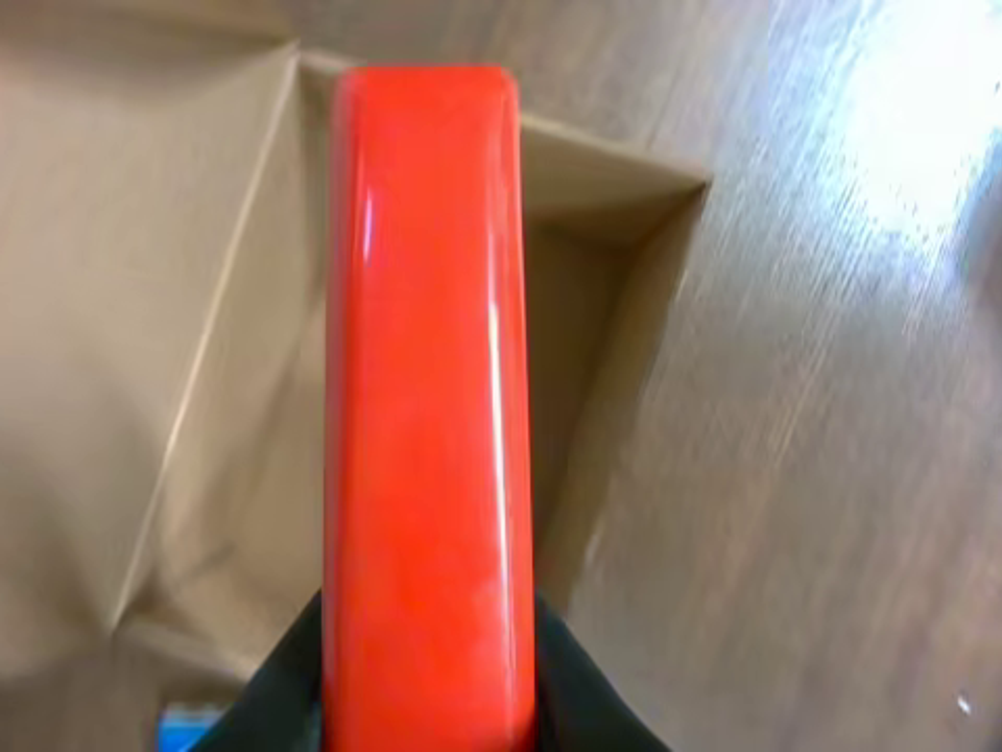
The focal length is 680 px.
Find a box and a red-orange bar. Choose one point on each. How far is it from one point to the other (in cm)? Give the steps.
Box: pixel (46, 272), depth ~ 22.5 cm
Red-orange bar: pixel (426, 581), depth ~ 6.6 cm
Gap across the image ~ 14.0 cm
Depth gap = 22.5 - 6.6 = 15.9 cm
Total distance = sqrt(gap across the image**2 + depth gap**2) = sqrt(14.0**2 + 15.9**2) = 21.2 cm
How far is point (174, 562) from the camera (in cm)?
23.4
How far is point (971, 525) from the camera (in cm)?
29.3
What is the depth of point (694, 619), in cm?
30.0
